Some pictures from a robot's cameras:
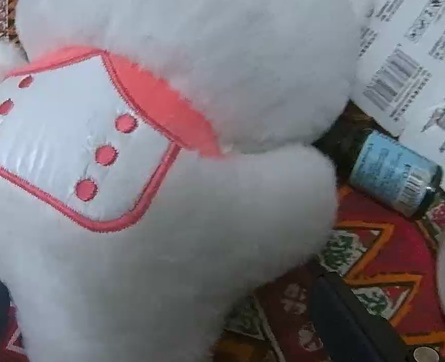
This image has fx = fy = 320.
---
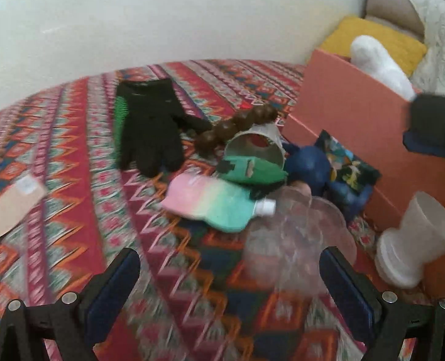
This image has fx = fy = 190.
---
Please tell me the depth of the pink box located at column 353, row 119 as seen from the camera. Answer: approximately 17.7 cm
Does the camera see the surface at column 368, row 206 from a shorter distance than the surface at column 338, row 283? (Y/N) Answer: N
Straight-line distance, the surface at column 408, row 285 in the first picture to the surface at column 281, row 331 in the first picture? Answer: approximately 6.2 cm
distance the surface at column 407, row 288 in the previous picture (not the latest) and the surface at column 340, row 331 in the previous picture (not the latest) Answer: approximately 6.3 cm
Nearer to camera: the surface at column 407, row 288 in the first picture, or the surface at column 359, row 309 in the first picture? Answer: the surface at column 359, row 309 in the first picture
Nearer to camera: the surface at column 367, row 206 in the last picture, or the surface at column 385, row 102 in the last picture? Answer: the surface at column 385, row 102 in the last picture
